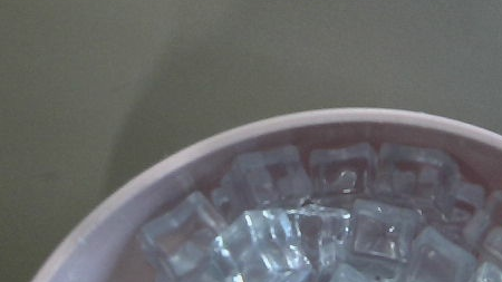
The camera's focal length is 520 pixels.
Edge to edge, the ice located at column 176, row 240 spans 1 in.
